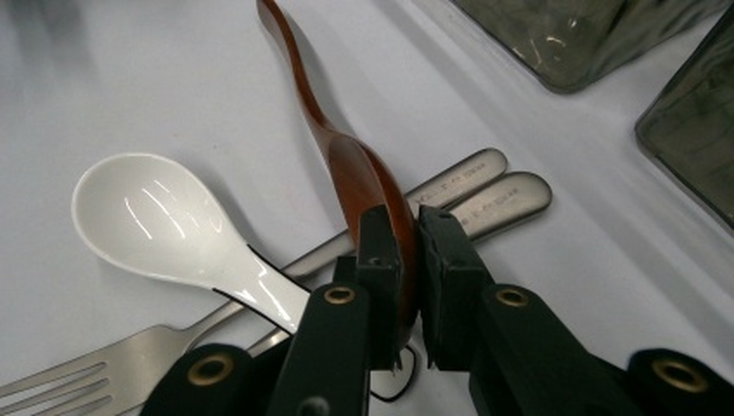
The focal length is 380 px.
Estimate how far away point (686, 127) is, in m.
0.115
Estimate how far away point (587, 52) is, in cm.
13.2
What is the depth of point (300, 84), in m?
0.162
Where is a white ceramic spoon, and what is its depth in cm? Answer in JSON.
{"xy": [154, 226], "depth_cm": 13.7}
